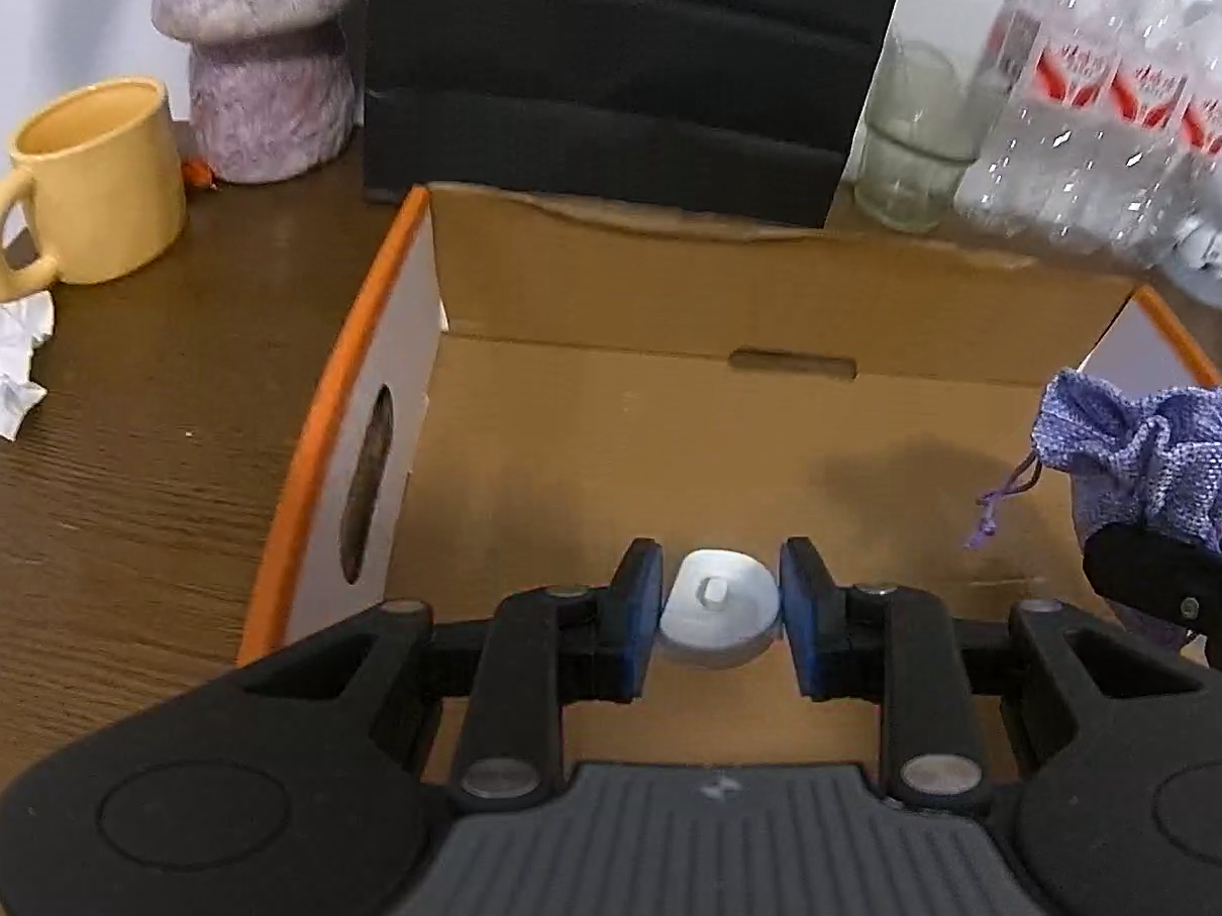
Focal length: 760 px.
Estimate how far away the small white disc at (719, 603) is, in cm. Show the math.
True size ≈ 2.1 cm
Endpoints: (717, 667), (721, 550)
Apparent size = √((721 - 717)² + (667 - 550)²) = 117 px
Distance from the camera = focal length · true size / apparent size = 760 · 2.1 / 117 = 13.6 cm
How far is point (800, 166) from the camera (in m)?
0.383
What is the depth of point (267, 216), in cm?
35.2
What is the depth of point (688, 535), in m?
0.262
